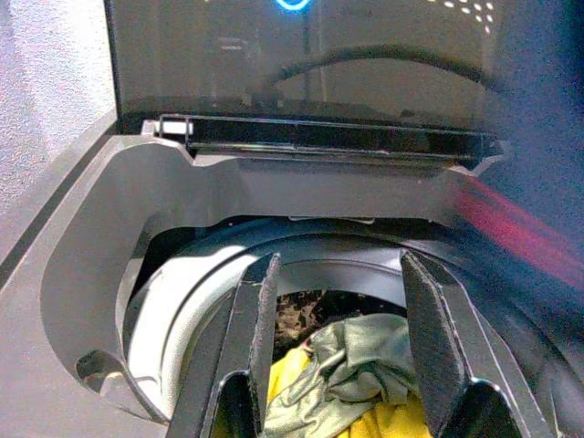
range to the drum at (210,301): 38.0 centimetres
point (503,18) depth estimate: 33.7 centimetres
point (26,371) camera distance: 13.3 centimetres
